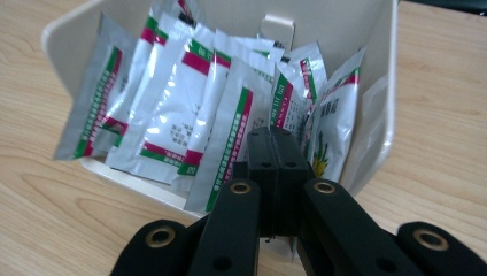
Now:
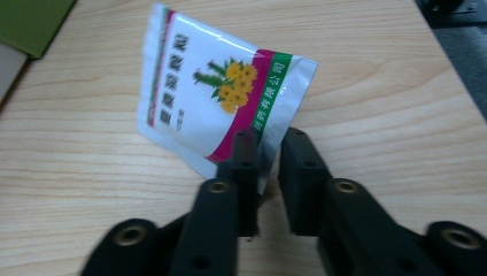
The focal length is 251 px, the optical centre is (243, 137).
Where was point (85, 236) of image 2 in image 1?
out of view
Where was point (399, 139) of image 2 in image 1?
out of view
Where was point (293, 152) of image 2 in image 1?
on the gripper
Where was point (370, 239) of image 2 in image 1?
on the gripper
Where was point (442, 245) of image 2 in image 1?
on the gripper
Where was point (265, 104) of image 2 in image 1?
moved
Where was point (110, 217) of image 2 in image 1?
out of view
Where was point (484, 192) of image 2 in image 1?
out of view
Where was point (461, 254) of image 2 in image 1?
on the gripper
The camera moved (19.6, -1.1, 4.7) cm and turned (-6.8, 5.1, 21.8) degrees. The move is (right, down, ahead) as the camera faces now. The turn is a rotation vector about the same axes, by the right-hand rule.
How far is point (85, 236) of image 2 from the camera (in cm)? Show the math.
Same point in image 1: out of view, so can't triangulate
Estimated depth ~ 11.7 cm
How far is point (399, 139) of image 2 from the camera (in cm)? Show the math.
Same point in image 1: out of view, so can't triangulate
Estimated depth ~ 12.8 cm
